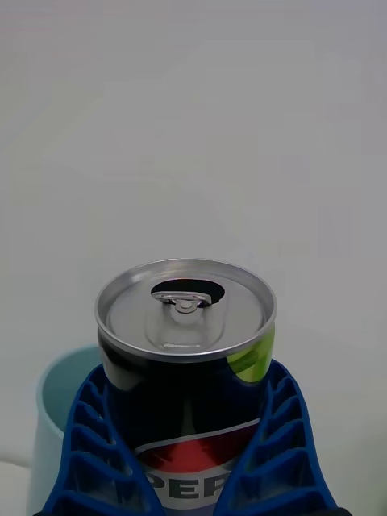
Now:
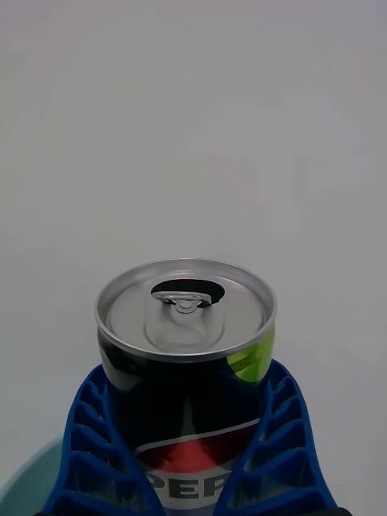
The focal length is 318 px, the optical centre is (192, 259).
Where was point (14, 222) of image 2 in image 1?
[69, 199]
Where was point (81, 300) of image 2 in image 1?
[106, 260]
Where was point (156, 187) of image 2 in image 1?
[172, 192]
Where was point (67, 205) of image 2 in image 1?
[110, 194]
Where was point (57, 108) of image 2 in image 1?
[117, 132]
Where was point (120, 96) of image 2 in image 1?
[159, 134]
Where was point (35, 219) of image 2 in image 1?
[85, 200]
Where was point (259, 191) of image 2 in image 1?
[234, 205]
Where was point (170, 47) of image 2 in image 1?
[195, 112]
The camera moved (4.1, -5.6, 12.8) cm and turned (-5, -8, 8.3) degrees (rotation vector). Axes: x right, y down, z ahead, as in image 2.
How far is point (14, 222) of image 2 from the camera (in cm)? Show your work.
Match in image 1: (69, 199)
Lens distortion: small
Corrected for the turn = (69, 199) rotated by (5, 8, -8.3) degrees = (107, 188)
Parallax in x = 107 − 14 = 93 px
Pixels from centre = 107 − 192 = -85 px
Depth = (focal length × move right − pixels from centre × move ahead) ÷ parallax = (318 × 4.1 − (-85) × 12.8) ÷ 93 = (1303.8 − (-1088)) ÷ 93 = 2391.8 ÷ 93 = 25.7 cm
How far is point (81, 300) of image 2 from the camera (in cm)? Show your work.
Match in image 1: (106, 260)
Lens distortion: small
Corrected for the turn = (106, 260) rotated by (5, 8, -8.3) degrees = (151, 242)
Parallax in x = 151 − 81 = 70 px
Pixels from centre = 151 − 192 = -41 px
Depth = (focal length × move right − pixels from centre × move ahead) ÷ parallax = (318 × 4.1 − (-41) × 12.8) ÷ 70 = (1303.8 − (-524.8)) ÷ 70 = 1828.6 ÷ 70 = 26.1 cm
